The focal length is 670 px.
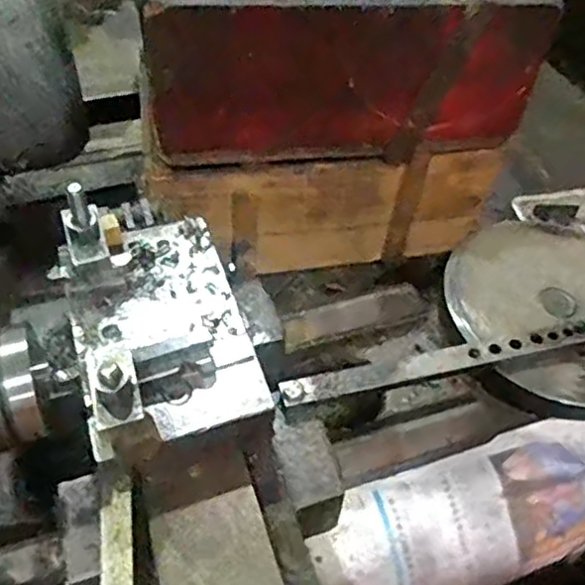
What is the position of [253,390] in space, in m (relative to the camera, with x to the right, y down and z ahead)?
(-0.025, 0.063, 0.442)

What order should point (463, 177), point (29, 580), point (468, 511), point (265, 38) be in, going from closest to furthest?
point (29, 580) < point (265, 38) < point (468, 511) < point (463, 177)

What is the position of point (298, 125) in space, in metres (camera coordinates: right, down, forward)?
(0.006, -0.151, 0.597)

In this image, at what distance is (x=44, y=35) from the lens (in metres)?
0.581

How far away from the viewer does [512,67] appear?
1.950 feet

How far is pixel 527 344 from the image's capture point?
0.529 meters

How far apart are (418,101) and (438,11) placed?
89mm

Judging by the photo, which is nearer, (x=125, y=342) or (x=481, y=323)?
(x=125, y=342)

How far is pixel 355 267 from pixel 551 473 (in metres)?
0.292

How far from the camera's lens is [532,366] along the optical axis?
0.525 m

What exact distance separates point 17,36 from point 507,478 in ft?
1.866

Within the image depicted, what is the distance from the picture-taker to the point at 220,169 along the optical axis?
2.027 ft

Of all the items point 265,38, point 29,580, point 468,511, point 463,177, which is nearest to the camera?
point 29,580

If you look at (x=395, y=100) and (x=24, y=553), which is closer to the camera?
(x=24, y=553)

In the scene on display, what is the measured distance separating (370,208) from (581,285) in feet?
0.707

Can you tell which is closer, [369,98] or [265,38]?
[265,38]

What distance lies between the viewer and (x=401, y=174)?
65.6 centimetres

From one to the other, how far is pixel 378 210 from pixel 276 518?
1.147 feet

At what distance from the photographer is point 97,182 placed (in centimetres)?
86.6

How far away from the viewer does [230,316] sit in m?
0.473

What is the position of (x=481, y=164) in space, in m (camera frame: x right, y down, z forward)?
(0.199, -0.136, 0.699)

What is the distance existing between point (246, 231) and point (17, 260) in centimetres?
24.3

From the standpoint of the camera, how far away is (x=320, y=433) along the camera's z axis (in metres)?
0.485
